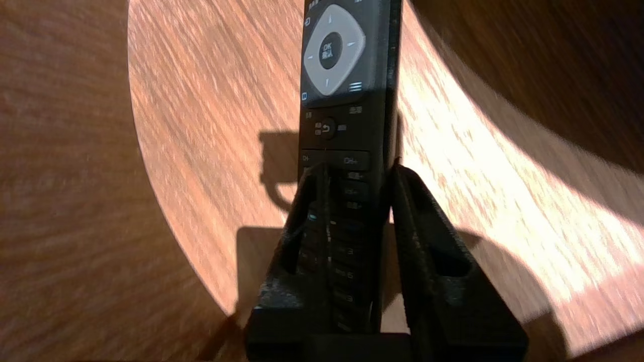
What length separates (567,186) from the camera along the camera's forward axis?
0.432ft

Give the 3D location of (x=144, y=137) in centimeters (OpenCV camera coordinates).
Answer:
(-9.2, -2.4, 16.7)

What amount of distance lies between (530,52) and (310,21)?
0.298ft

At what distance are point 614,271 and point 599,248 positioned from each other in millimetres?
11

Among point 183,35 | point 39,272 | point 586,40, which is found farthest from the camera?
point 183,35

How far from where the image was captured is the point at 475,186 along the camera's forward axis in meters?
0.139

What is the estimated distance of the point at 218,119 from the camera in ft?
0.526

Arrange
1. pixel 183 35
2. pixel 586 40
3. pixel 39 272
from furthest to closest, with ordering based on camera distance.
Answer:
pixel 183 35 → pixel 586 40 → pixel 39 272

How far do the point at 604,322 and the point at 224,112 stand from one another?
190 millimetres

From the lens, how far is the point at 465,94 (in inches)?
5.36

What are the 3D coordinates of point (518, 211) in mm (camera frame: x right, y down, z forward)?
(83, 12, 136)

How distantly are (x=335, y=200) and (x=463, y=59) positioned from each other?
80 millimetres

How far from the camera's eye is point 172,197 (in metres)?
0.167

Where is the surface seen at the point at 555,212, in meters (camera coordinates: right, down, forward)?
(0.097, 0.012, 0.133)

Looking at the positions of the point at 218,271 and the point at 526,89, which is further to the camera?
the point at 218,271

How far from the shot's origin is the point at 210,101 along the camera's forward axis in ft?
0.526

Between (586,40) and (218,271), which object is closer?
(586,40)

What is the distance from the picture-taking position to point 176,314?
0.462ft

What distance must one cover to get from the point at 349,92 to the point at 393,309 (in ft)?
0.325

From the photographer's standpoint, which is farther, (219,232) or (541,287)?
(219,232)

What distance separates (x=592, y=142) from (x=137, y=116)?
0.684 ft

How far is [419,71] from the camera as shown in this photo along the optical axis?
0.456ft

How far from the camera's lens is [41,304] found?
101mm
